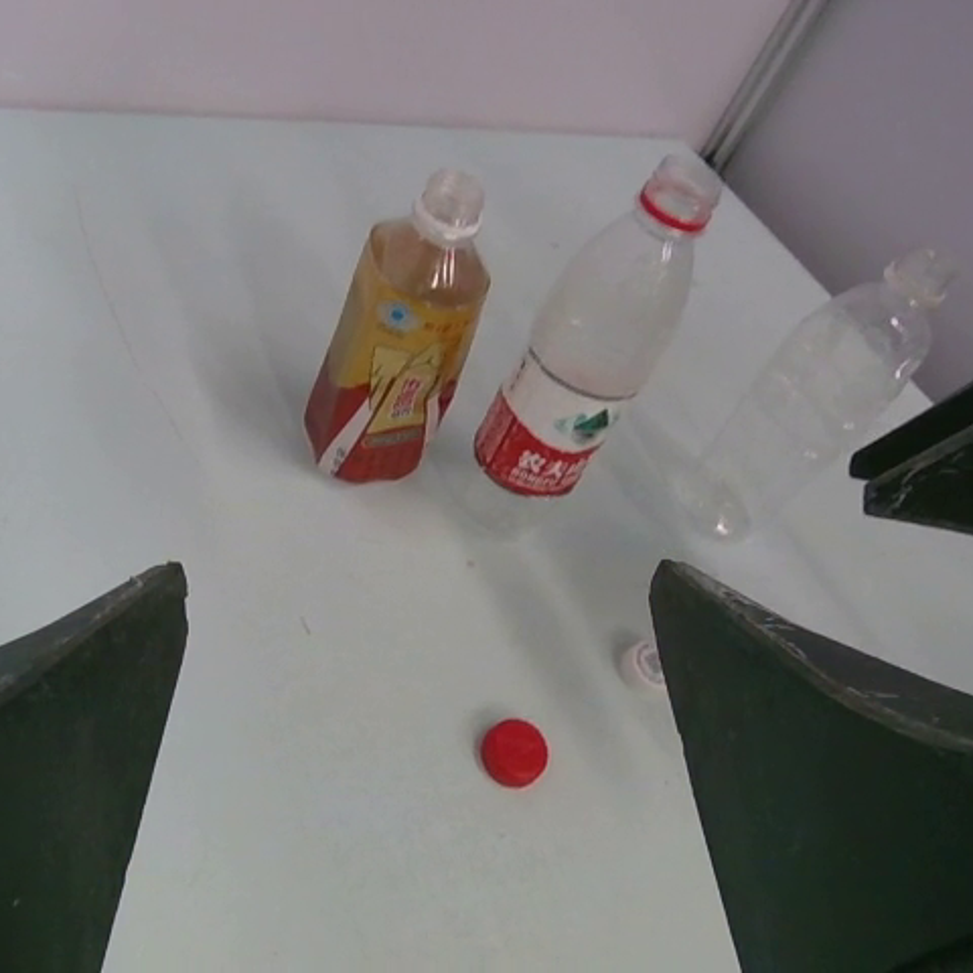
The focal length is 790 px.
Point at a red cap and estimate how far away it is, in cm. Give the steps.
Location: (513, 749)
Edge pixels: (499, 722), (530, 784)
Size in the image = sqrt((530 - 499)**2 + (784 - 722)**2) = 69 px
Physical size ~ 3.1 cm
Depth = focal length * physical size / size in the image = 790 * 3.1 / 69 = 35.5 cm
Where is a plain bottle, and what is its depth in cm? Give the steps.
Location: (852, 355)
Edge pixels: (704, 532), (936, 254)
Size in the image = sqrt((936 - 704)**2 + (532 - 254)**2) = 362 px
Physical size ~ 20.8 cm
Depth = focal length * physical size / size in the image = 790 * 20.8 / 362 = 45.4 cm
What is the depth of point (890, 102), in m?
0.765
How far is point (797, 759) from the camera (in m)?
0.093
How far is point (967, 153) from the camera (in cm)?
71.6
